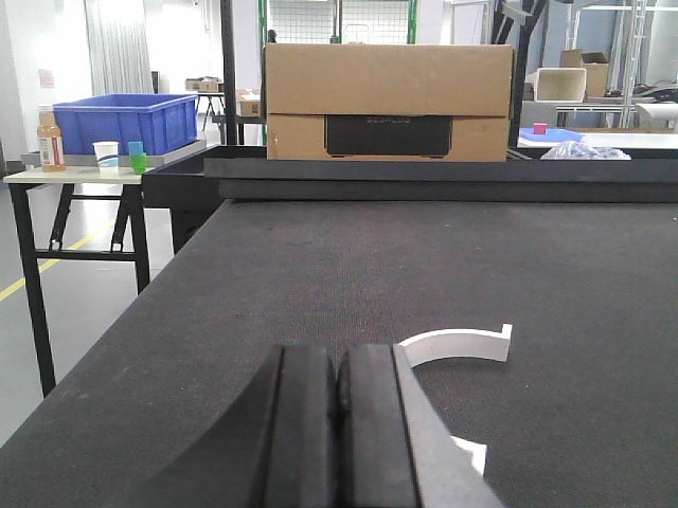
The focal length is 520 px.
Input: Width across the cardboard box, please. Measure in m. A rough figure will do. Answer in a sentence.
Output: It measures about 0.2 meters.
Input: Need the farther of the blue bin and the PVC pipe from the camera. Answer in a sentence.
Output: The blue bin, it's more distant.
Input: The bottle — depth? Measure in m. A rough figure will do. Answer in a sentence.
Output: It's roughly 1.5 meters from the lens.
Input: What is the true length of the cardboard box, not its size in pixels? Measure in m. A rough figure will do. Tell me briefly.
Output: Around 0.5 meters long.
